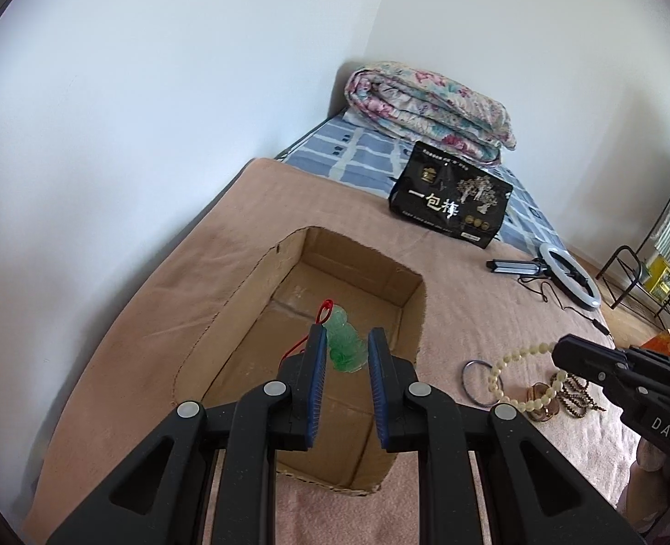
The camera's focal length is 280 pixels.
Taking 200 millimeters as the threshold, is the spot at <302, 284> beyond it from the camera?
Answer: Yep
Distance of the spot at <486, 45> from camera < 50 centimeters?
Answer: Nope
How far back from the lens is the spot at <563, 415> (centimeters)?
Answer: 28.2 centimeters
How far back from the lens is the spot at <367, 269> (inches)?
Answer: 14.0 inches
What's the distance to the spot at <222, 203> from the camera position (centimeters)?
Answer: 43.0 centimeters
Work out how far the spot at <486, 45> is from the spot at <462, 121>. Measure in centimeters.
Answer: 68.2 centimeters
